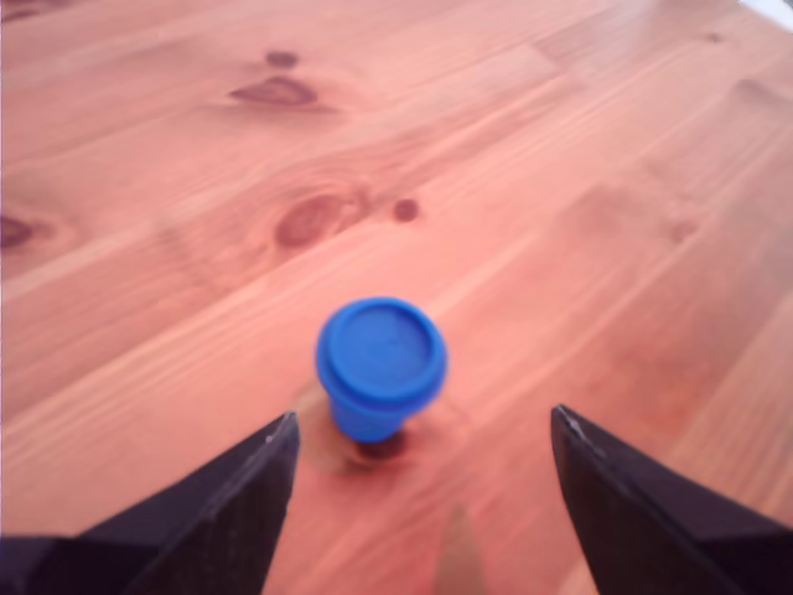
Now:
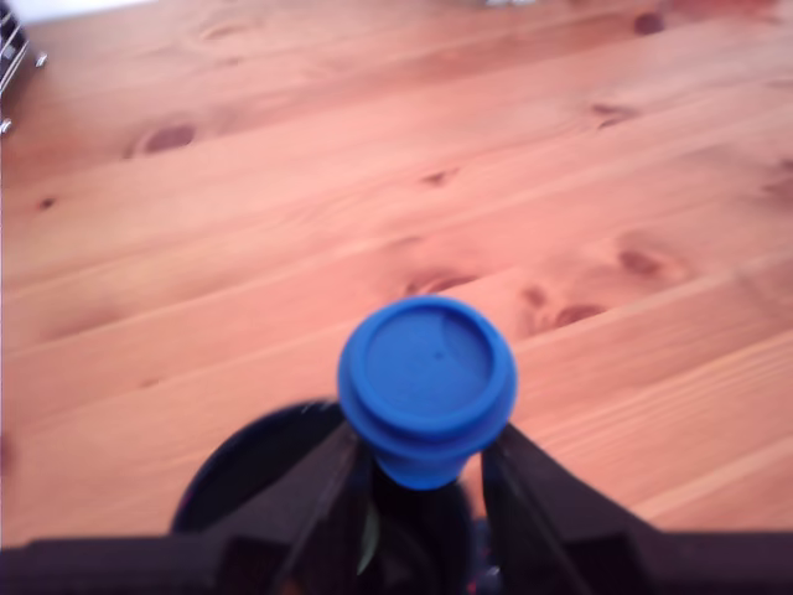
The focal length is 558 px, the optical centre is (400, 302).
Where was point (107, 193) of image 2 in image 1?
out of view
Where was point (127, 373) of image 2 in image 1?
out of view
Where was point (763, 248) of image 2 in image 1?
[210, 180]
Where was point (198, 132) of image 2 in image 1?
out of view
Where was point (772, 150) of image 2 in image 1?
[257, 42]
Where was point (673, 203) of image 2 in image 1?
[86, 128]
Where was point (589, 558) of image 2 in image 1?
on the gripper
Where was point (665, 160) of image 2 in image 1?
[94, 65]
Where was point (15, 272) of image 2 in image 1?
out of view
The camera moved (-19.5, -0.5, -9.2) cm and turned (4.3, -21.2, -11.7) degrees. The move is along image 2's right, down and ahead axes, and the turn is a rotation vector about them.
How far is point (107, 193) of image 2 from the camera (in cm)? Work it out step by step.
Same point in image 1: out of view, so can't triangulate
Depth by eye ≈ 37.3 cm
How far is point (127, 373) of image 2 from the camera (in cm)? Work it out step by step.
Same point in image 1: out of view, so can't triangulate
Depth by eye ≈ 28.9 cm
